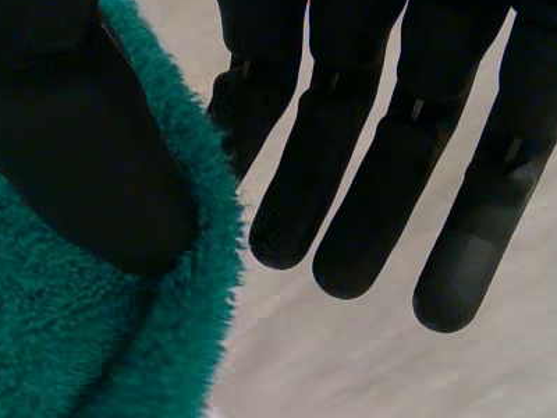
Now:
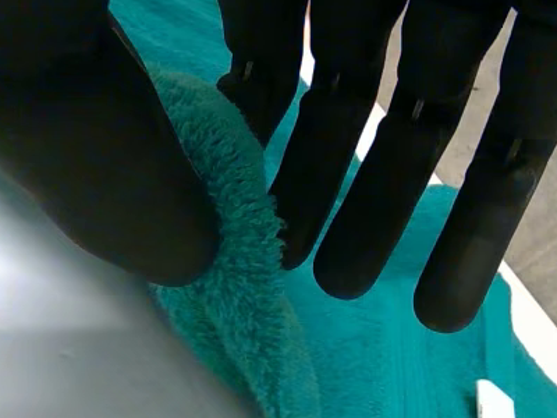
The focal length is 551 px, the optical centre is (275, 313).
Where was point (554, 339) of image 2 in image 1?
out of view
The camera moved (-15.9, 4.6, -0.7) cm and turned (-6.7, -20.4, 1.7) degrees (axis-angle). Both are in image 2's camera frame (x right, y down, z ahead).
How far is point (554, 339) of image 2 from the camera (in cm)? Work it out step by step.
Match in image 1: out of view, so can't triangulate
Estimated depth ≈ 58.7 cm
